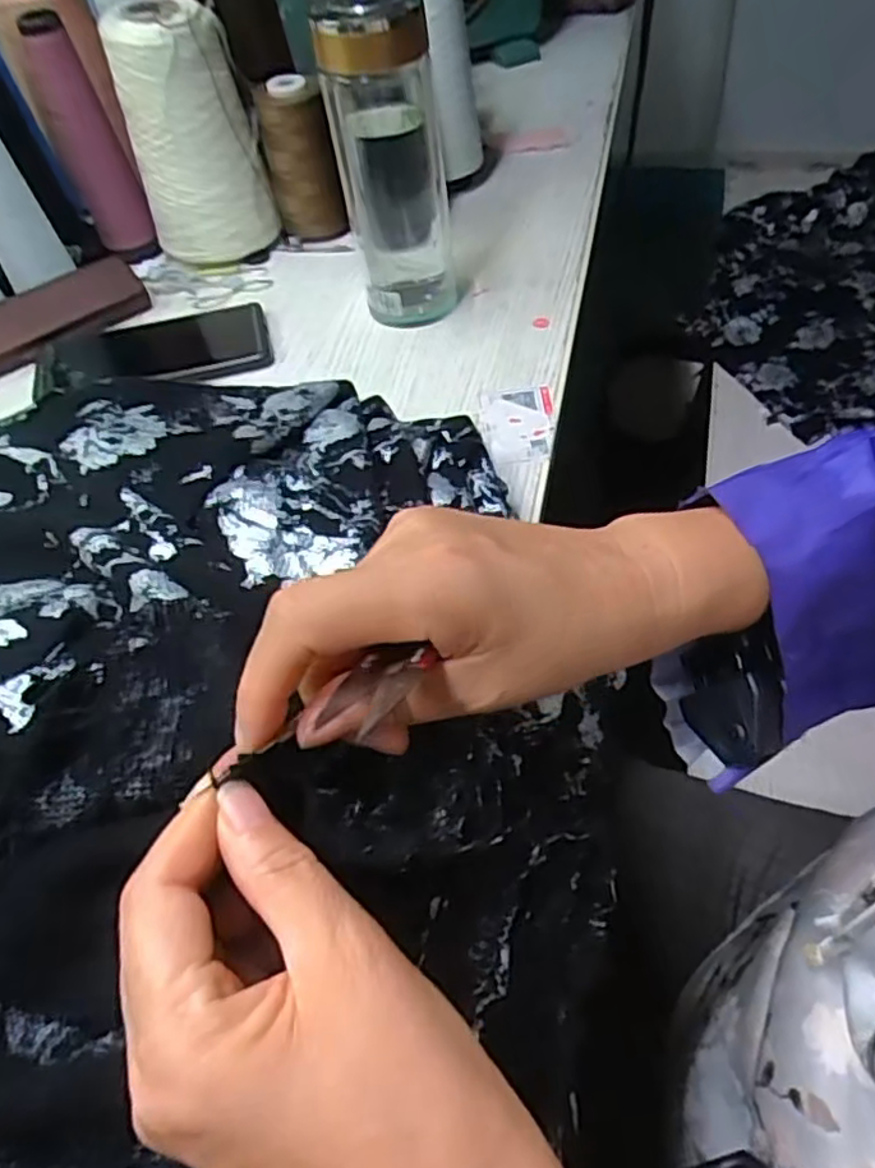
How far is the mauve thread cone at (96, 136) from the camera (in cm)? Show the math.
Edges: (24, 13), (143, 260)
Actual size ≈ 20.7 cm
Size in the image = √((143 - 24)² + (260 - 13)²) = 274 px
Focal length ≈ 790 px
Distance from the camera = focal length · actual size / size in the image = 790 · 20.7 / 274 = 59.7 cm
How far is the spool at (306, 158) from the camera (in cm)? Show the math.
Edges: (282, 75), (318, 242)
Actual size ≈ 13.4 cm
Size in the image = √((318 - 282)² + (242 - 75)²) = 171 px
Distance from the camera = focal length · actual size / size in the image = 790 · 13.4 / 171 = 61.9 cm
